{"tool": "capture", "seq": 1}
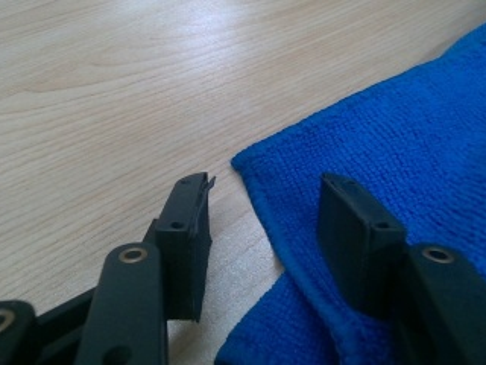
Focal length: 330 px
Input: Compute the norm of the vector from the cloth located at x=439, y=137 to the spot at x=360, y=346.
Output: 78 millimeters
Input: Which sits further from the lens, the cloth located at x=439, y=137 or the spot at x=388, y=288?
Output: The cloth located at x=439, y=137
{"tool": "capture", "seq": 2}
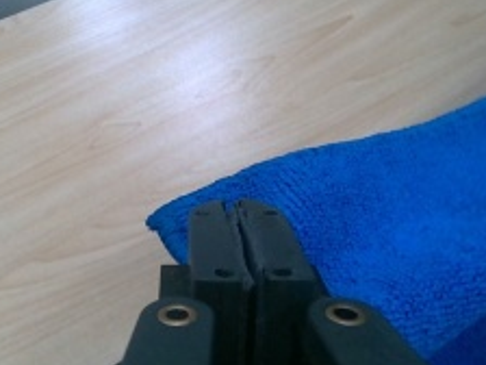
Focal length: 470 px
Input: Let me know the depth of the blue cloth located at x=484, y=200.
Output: 138 millimeters
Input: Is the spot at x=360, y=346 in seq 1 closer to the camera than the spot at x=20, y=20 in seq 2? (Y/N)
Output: Y
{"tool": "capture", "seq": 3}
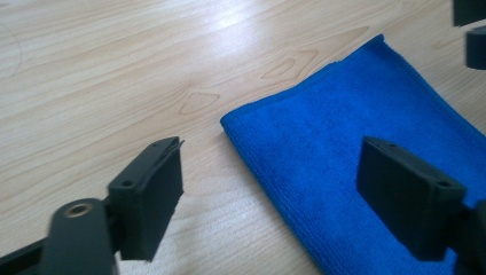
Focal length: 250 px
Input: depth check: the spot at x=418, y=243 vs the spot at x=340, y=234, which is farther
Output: The spot at x=340, y=234
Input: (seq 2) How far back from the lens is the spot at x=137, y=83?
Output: 288 millimeters
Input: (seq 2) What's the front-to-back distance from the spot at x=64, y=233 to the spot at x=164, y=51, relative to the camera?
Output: 109 millimeters
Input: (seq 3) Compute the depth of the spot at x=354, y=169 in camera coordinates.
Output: 154 millimeters
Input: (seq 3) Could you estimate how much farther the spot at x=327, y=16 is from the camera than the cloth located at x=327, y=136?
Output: 78 millimeters
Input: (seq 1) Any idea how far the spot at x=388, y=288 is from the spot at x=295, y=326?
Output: 24 millimeters
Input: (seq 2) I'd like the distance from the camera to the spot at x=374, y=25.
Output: 329 millimeters
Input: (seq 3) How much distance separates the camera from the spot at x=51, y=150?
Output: 146 millimeters
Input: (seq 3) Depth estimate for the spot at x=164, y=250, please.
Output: 126 millimeters
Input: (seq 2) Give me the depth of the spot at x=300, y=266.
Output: 82 millimeters
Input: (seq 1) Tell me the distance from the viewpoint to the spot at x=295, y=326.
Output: 81 millimeters
